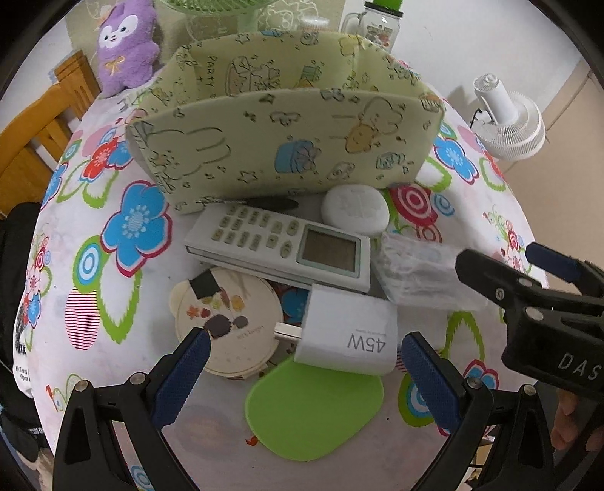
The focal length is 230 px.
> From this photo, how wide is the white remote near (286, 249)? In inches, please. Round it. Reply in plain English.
The estimated width of the white remote near (286, 249) is 2 inches.
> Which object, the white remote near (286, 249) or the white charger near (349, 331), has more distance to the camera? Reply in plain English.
Of the pair the white remote near (286, 249) and the white charger near (349, 331), the one farther out is the white remote.
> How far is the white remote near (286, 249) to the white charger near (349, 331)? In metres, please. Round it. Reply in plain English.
In the real scene, the white remote near (286, 249) and the white charger near (349, 331) are separated by 0.06 metres, point to point.
